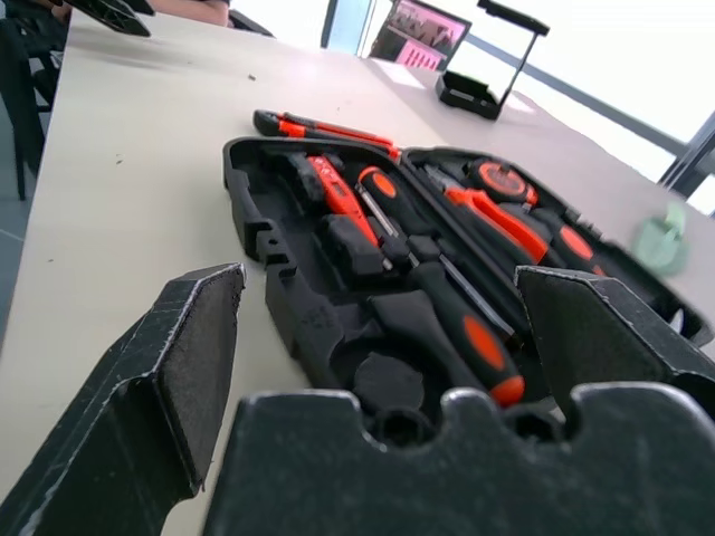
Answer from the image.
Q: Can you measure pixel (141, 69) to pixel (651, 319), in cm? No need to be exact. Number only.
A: 48
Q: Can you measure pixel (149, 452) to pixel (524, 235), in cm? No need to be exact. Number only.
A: 31
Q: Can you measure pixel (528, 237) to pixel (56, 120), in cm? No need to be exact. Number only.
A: 36
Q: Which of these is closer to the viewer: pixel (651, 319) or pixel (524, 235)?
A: pixel (651, 319)
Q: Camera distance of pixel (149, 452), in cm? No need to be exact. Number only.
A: 6
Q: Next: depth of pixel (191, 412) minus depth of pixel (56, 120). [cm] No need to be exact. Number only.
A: -26
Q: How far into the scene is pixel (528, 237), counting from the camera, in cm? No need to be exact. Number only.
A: 33
